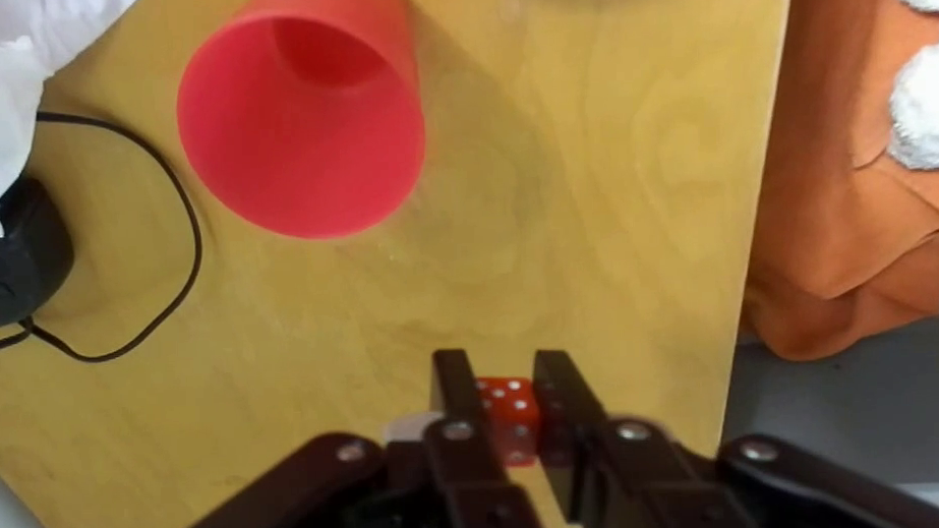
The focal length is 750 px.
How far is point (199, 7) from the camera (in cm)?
28.7
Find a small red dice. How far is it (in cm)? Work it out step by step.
Position in the image: (507, 391)
Endpoints: (503, 378), (525, 465)
Apparent size = √((525 - 503)² + (465 - 378)²) = 90 px
Actual size ≈ 2.0 cm
Depth = focal length · actual size / apparent size = 750 · 2.0 / 90 = 16.7 cm
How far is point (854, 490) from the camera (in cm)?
10.9
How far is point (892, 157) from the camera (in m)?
0.473
